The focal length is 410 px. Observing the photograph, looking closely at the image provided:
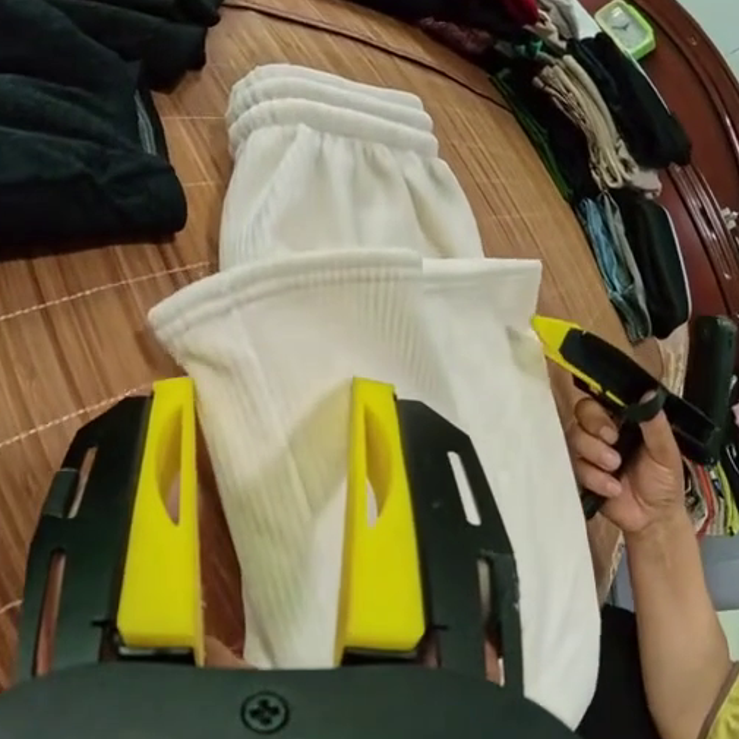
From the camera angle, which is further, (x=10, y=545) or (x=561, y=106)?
(x=561, y=106)

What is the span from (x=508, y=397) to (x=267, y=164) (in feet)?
0.79

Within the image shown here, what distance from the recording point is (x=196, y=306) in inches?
6.35

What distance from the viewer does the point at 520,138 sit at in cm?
81.1

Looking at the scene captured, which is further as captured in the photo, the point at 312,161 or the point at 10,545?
the point at 312,161

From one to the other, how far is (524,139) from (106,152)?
0.92 m

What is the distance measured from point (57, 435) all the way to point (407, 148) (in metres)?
0.30

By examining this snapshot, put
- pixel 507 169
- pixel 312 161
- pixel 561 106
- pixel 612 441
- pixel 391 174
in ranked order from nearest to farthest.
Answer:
pixel 312 161, pixel 391 174, pixel 612 441, pixel 507 169, pixel 561 106

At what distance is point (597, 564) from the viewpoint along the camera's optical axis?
0.45m

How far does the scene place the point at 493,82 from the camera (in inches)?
34.37

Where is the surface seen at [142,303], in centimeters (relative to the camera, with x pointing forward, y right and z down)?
(19.1, -11.6, -3.6)

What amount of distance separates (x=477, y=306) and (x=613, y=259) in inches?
27.63

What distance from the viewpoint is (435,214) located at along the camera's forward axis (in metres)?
0.31

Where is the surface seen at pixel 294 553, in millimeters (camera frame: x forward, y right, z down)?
(158, -28, 76)

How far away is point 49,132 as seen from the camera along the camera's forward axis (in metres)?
0.14

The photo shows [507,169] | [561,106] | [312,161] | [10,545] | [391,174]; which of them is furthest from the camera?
[561,106]

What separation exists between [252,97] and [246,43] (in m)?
0.19

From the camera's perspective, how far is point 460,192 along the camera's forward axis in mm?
340

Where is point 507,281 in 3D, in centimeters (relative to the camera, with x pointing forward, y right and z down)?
(33.7, 11.6, -7.2)

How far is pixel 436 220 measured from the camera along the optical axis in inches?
12.32

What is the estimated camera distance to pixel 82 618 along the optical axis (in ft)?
0.16

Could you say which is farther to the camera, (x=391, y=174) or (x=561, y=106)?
(x=561, y=106)

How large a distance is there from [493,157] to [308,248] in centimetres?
54.5
